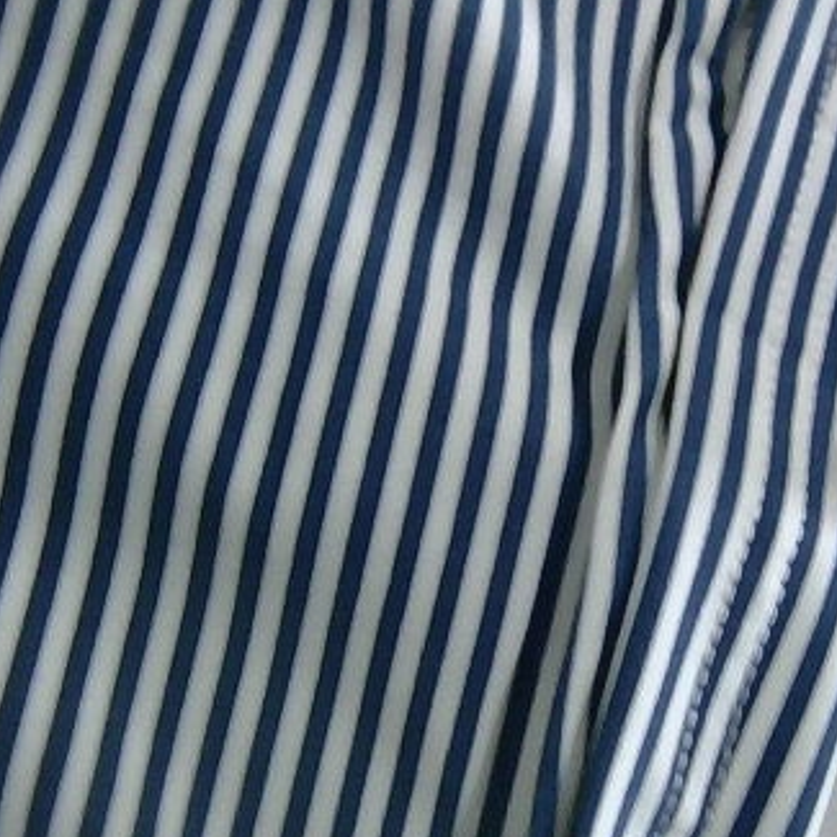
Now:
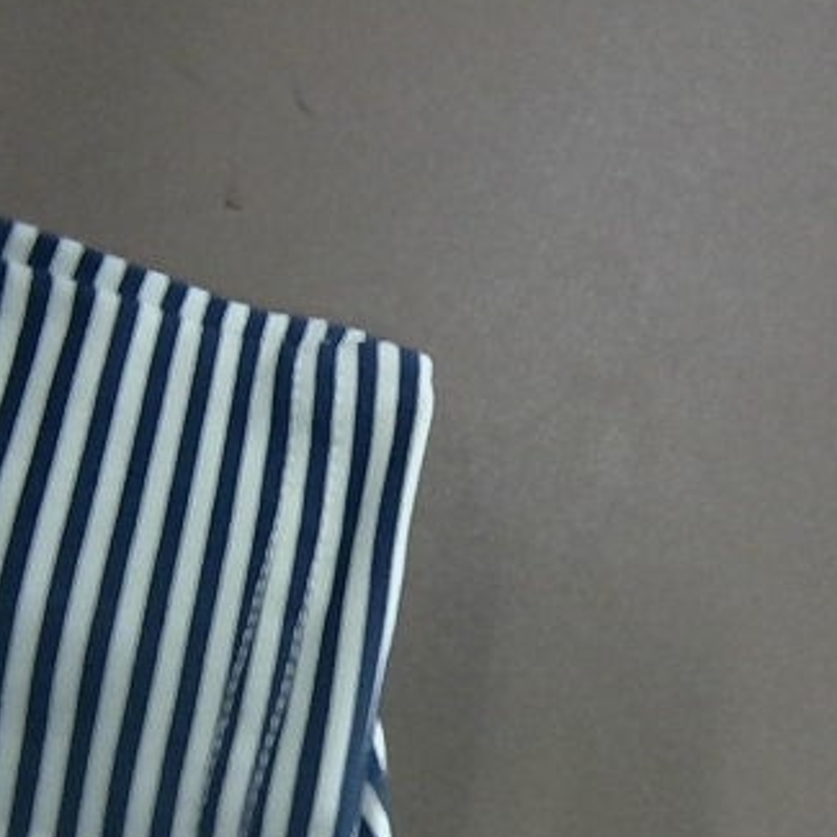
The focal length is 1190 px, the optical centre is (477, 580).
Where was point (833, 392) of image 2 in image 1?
out of view
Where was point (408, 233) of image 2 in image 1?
out of view
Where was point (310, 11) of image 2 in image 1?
out of view
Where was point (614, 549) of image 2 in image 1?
out of view
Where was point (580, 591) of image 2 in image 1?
out of view
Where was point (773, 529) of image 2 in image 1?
out of view
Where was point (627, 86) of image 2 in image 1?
out of view
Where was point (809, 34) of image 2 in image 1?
out of view
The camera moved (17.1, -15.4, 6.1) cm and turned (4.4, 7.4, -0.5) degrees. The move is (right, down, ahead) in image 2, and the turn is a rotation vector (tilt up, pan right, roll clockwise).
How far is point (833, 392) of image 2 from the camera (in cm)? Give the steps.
Match in image 1: out of view, so can't triangulate
Estimated depth ≈ 21.7 cm
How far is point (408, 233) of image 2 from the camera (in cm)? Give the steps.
Match in image 1: out of view, so can't triangulate
Estimated depth ≈ 19.4 cm
